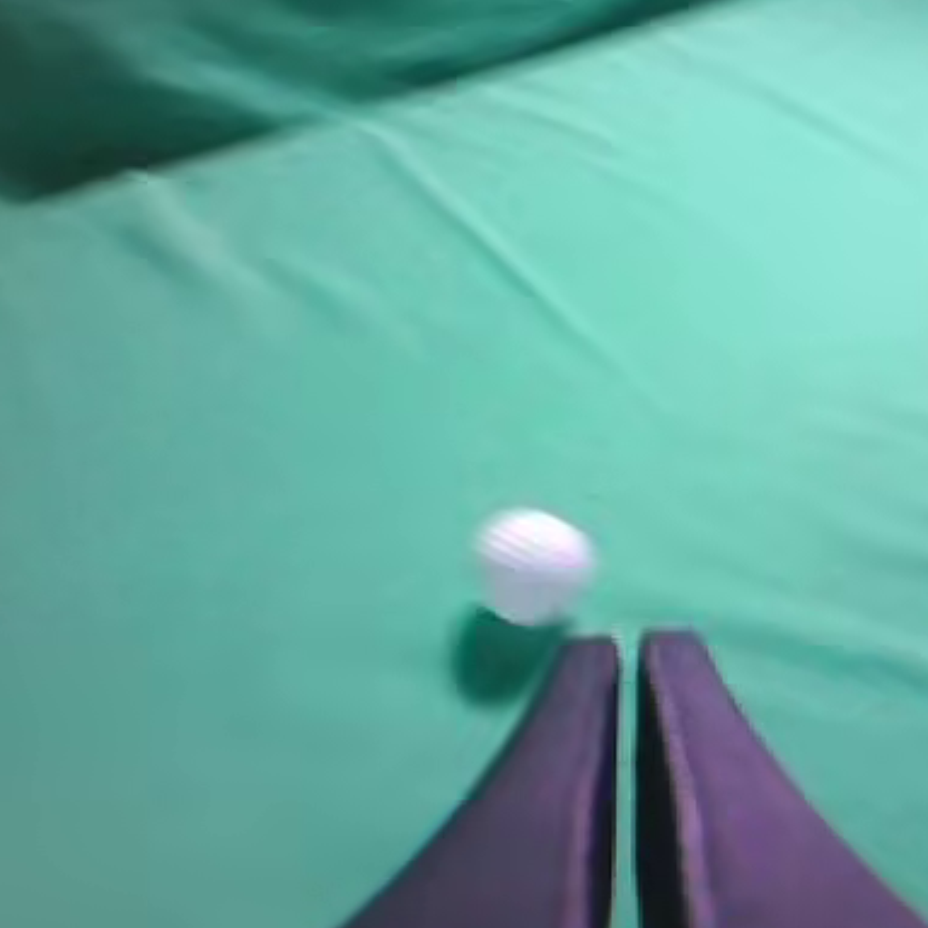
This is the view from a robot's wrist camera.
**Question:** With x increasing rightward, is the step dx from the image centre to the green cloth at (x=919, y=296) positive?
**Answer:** Yes.

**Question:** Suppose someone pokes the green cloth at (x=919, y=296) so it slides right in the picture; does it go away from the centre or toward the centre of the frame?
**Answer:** Away from the centre.

